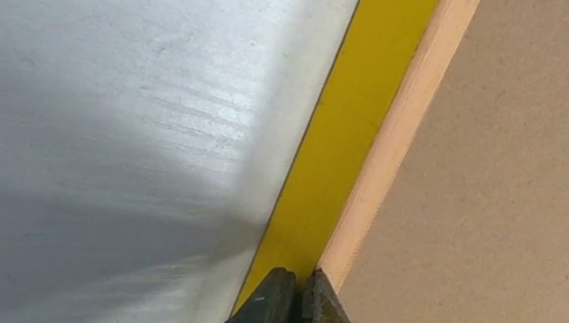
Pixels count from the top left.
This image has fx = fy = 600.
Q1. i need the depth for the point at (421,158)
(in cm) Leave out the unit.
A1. 16.0

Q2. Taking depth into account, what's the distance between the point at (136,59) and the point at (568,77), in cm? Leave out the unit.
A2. 12.0

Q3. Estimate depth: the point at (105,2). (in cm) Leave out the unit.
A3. 10.2

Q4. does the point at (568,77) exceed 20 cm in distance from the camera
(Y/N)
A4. N.

